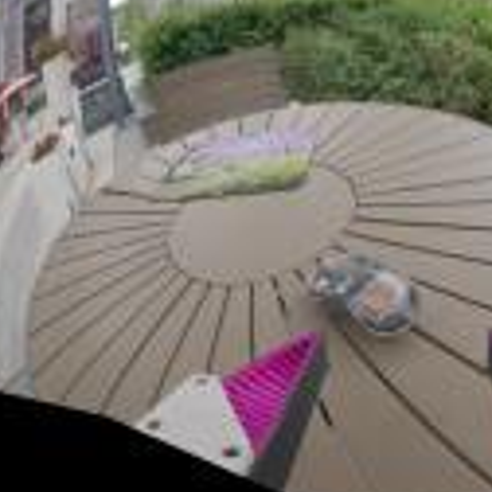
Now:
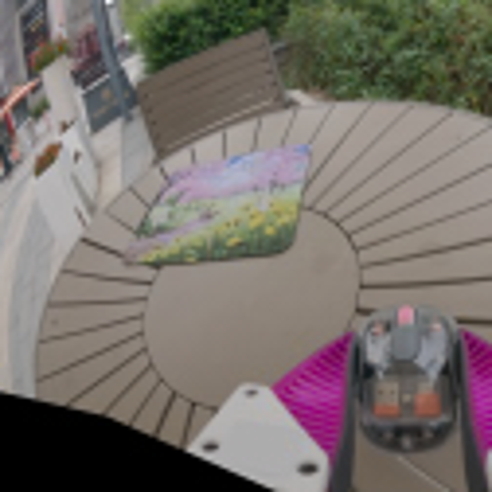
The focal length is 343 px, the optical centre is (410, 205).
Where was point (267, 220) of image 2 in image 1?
[283, 170]
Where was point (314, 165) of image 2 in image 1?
[321, 139]
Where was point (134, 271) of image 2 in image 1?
[160, 205]
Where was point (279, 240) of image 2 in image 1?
[293, 181]
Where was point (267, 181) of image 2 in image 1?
[281, 148]
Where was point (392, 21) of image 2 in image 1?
[383, 51]
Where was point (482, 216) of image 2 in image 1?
[451, 171]
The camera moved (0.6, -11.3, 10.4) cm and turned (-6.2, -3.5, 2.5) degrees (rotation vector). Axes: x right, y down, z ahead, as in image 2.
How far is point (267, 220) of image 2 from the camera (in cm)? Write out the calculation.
In image 1: (283, 170)
Lens distortion: too large to triangulate
Depth by eye ≈ 37.5 cm
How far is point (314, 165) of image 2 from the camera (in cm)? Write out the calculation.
In image 1: (321, 139)
Lens distortion: small
Without the rotation = (321, 139) rotated by (6.2, 3.5, -2.5) degrees = (337, 104)
Parallax in y = 104 − 165 = -61 px
Pixels from centre = 104 − 205 = -101 px
Depth = (focal length × move down − pixels from centre × move ahead) ÷ parallax = (343 × (-11.3) − (-101) × 10.4) ÷ (-61) = (-3875.9 − (-1050.4)) ÷ (-61) = -2825.5 ÷ (-61) = 46.3 cm
